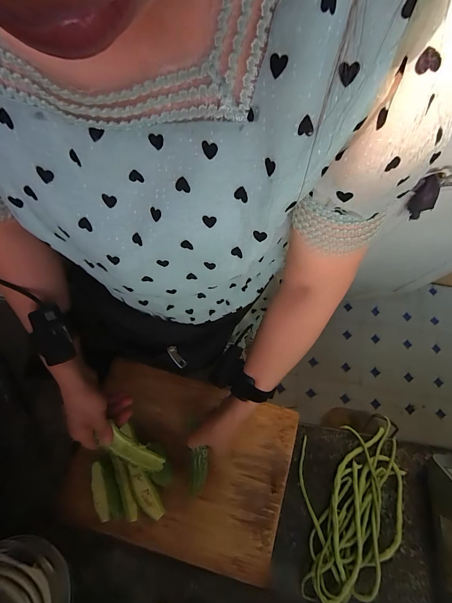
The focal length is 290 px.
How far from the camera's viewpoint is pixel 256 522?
0.487 metres

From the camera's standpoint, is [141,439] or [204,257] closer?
[204,257]

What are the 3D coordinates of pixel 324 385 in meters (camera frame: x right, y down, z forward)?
(0.450, 0.381, 1.303)

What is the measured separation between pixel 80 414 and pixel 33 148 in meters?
0.323

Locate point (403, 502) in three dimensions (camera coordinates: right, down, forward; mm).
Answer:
(314, 356, 506)

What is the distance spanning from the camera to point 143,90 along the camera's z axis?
0.163 meters

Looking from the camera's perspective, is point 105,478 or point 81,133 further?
point 105,478

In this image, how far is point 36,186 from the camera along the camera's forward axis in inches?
8.18

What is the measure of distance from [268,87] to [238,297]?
257mm

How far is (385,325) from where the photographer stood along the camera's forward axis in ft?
4.581

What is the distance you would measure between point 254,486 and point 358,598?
23.8cm

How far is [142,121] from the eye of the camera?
18.0 centimetres

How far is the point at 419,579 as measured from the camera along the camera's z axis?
1.607ft

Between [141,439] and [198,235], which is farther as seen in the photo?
[141,439]

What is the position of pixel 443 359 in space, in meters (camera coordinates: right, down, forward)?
(1.033, 0.274, 1.359)

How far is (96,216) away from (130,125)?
0.072 meters

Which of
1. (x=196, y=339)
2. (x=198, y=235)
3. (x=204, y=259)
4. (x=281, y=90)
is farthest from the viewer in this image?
(x=196, y=339)

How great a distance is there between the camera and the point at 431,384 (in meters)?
1.310

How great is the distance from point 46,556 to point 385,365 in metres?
1.346

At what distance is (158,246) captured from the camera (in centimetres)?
22.8

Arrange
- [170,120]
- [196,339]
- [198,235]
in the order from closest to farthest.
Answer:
1. [170,120]
2. [198,235]
3. [196,339]

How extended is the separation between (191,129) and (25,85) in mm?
104

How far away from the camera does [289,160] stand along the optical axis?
0.546 ft
